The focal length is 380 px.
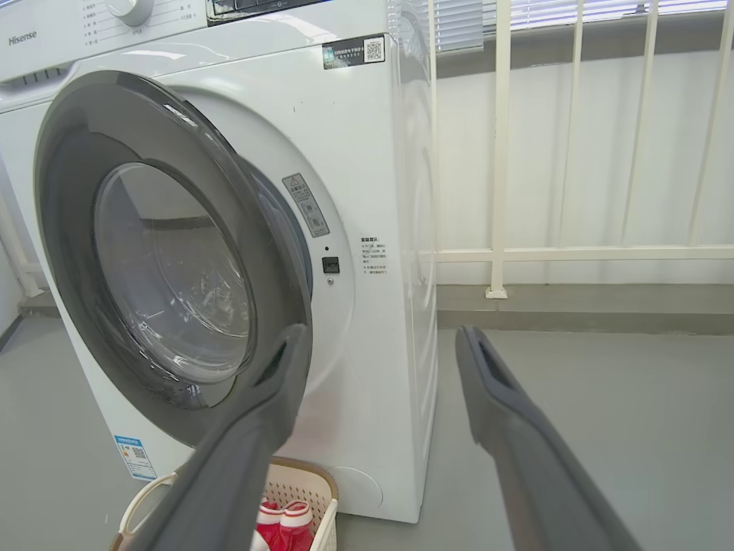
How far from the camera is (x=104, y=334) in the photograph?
0.59 m

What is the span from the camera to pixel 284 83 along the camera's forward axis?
1.425 ft

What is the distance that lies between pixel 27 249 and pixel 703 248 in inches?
113.20

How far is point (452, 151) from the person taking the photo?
1332 millimetres

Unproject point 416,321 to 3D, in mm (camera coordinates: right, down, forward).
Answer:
(74, 71, 571)

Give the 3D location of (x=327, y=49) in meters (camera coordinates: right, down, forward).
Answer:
(-0.042, -0.238, 0.413)

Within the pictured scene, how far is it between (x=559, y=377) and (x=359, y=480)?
67.5cm

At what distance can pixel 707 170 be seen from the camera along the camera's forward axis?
1111 millimetres

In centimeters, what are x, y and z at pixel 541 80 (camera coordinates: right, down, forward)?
(55.4, -61.8, 122.6)

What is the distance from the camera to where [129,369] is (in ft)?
1.94

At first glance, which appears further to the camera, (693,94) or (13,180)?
(693,94)

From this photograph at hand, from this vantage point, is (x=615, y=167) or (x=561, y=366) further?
(x=615, y=167)

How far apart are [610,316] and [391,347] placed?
102.1 centimetres

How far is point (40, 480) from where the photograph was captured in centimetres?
80.9

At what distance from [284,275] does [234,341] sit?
26.8 cm

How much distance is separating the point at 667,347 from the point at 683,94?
2.520ft

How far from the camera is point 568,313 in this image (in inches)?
48.12

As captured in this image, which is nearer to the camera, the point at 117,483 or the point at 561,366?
the point at 117,483

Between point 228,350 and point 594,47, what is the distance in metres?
1.35

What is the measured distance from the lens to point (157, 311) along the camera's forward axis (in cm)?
63.2

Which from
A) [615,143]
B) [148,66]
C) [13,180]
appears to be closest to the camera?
[148,66]

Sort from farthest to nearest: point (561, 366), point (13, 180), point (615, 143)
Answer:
point (615, 143), point (561, 366), point (13, 180)

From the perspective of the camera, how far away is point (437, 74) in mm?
1232
